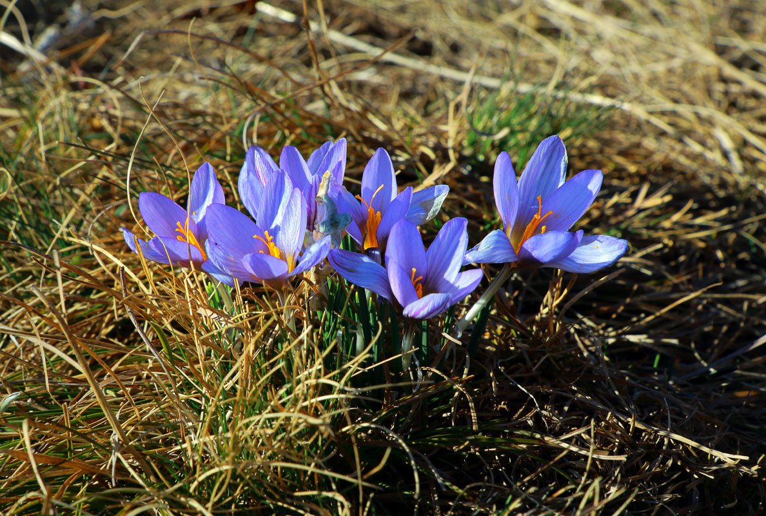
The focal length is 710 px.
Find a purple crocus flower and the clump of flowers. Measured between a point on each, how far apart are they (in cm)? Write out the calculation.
Purple crocus flower: pixel (545, 215), depth ~ 24.6 cm
Clump of flowers: pixel (375, 228), depth ~ 25.2 cm
Gap in the image plane ~ 5.9 cm
Depth gap = 25.2 - 24.6 = 0.6 cm
Straight-line distance = sqrt(gap in the image plane**2 + depth gap**2) = sqrt(5.9**2 + 0.6**2) = 5.9 cm
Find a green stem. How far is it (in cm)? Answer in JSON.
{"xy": [483, 299], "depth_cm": 25.1}
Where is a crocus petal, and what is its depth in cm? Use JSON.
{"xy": [541, 177], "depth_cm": 25.7}
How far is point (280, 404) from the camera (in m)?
0.252
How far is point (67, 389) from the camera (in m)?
0.298
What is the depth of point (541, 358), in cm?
29.5
